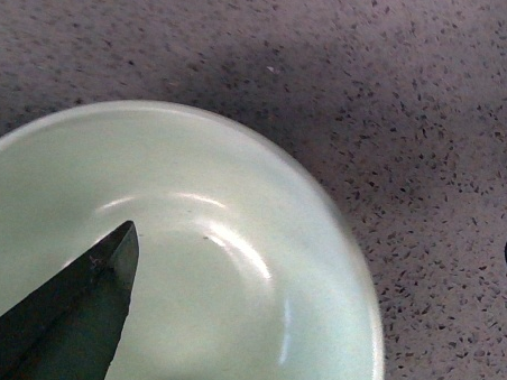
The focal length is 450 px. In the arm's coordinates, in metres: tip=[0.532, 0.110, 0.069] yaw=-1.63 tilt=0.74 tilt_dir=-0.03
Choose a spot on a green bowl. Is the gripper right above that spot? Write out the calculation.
Green bowl: at (256, 298)
Going straight down, the gripper lands at: (307, 232)
Offset right in the image: about -0.017 m
Offset up in the image: about -0.024 m
Image right, in the arm's axes = (cos(yaw), sin(yaw)) = (cos(-1.63), sin(-1.63)) = (-0.059, -0.998)
Image up, in the arm's axes = (-sin(yaw), cos(yaw)) = (0.998, -0.059)
Move = offset right * image right + offset up * image up = -0.017 * (-0.059, -0.998) + (-0.024) * (0.998, -0.059) = (-0.023, 0.018) m
Target = tip + move = (0.532, 0.110) + (-0.023, 0.018) = (0.509, 0.128) m
Length of the move = sqrt((-0.023)^2 + 0.018^2) = 0.029 m
Lined up (within 0.02 m)? 0.029 >= 0.02, so no
